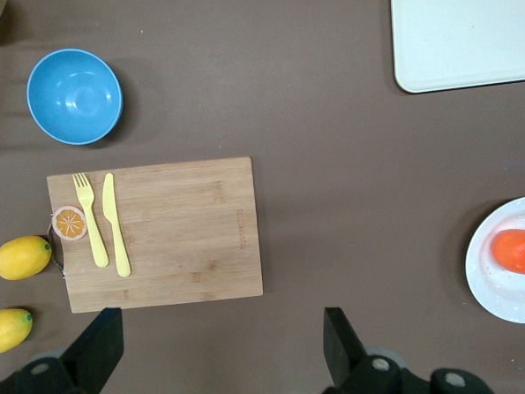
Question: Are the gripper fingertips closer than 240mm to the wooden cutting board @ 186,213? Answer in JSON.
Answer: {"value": false}

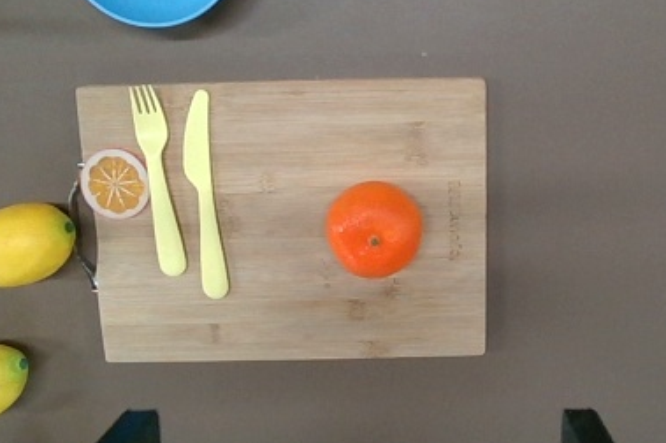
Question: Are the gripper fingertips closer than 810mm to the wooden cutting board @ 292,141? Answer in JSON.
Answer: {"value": true}

